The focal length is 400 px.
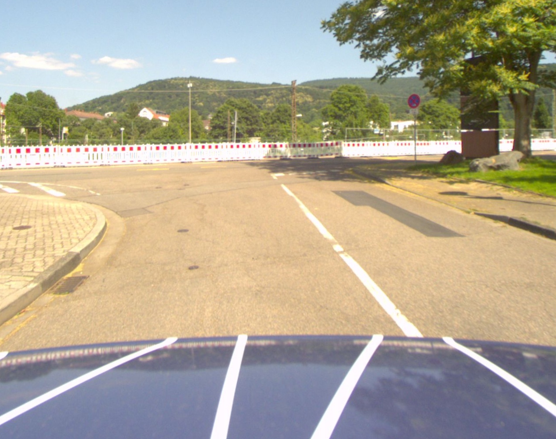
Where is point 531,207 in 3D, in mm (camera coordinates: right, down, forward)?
(5281, -335, 9072)

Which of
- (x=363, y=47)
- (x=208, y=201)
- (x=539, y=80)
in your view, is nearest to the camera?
(x=208, y=201)

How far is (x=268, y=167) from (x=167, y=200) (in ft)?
35.3

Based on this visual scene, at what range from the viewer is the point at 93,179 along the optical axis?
14.8 m

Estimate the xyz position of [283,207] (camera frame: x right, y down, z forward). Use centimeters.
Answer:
(8, -30, 937)

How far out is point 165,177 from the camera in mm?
15618

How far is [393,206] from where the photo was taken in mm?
9810

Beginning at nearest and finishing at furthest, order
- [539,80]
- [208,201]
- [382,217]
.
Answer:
1. [382,217]
2. [208,201]
3. [539,80]

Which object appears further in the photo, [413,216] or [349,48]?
[349,48]

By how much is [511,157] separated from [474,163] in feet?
9.29

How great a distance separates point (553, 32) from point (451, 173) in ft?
16.9

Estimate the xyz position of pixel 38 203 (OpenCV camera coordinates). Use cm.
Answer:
(-655, -41, 1049)

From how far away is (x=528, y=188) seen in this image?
1038 cm

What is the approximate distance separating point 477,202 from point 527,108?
20.2 ft

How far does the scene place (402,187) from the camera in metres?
12.8

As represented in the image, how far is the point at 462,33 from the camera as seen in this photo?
32.7 ft

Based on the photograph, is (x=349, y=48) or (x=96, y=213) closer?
(x=96, y=213)

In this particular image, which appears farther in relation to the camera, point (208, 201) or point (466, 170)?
point (466, 170)

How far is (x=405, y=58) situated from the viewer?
36.7ft

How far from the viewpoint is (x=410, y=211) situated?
30.3ft

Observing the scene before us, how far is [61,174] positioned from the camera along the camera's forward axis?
1643 cm

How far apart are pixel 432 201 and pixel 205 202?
5663 millimetres

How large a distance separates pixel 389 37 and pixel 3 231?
12.0 metres
